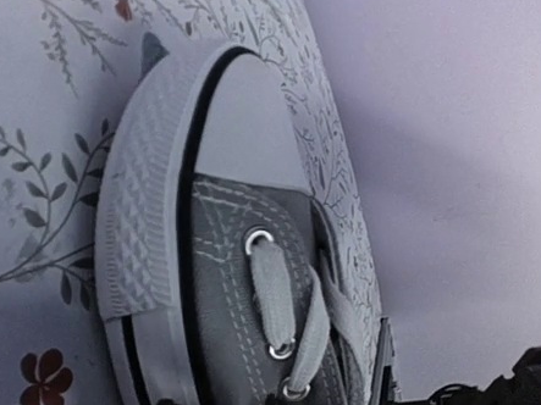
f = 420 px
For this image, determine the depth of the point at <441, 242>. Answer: 62.6 centimetres.
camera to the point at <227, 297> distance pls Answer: 10.3 centimetres.
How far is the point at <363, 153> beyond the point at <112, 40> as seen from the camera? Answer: 49.0 centimetres.
